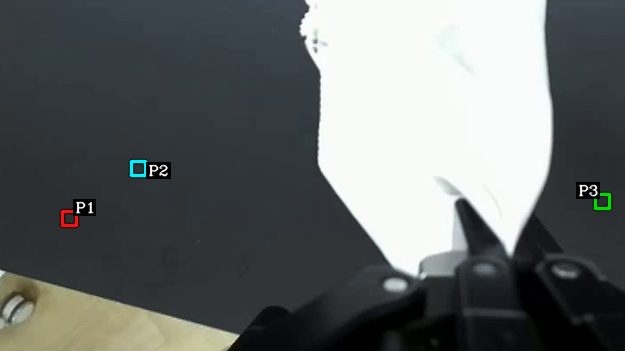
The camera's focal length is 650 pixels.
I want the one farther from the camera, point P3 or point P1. point P1
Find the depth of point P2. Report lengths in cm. 55.6
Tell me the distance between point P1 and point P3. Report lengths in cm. 44.4
